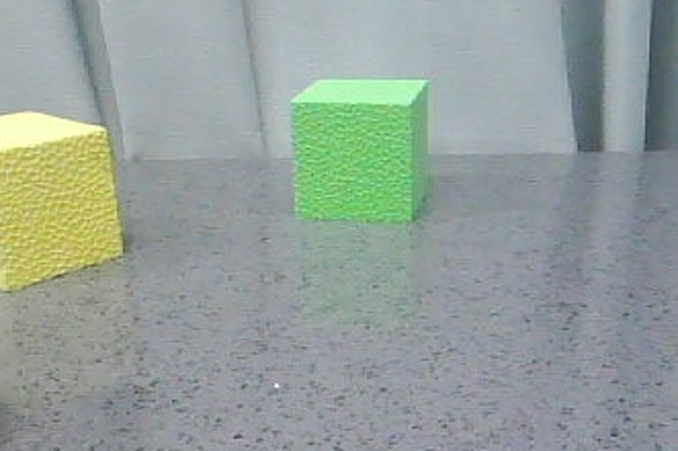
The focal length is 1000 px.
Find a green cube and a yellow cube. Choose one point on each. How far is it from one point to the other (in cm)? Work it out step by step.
Green cube: pixel (359, 130), depth ≈ 49.3 cm
Yellow cube: pixel (17, 183), depth ≈ 42.5 cm
Gap in the image plane ≈ 14.9 cm
Depth gap = 49.3 - 42.5 = 6.8 cm
Straight-line distance = sqrt(gap in the image plane^2 + depth gap^2) = sqrt(14.9^2 + 6.8^2) = 16.4 cm
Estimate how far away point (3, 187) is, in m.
0.420
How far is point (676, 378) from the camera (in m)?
0.344
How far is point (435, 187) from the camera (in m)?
0.569
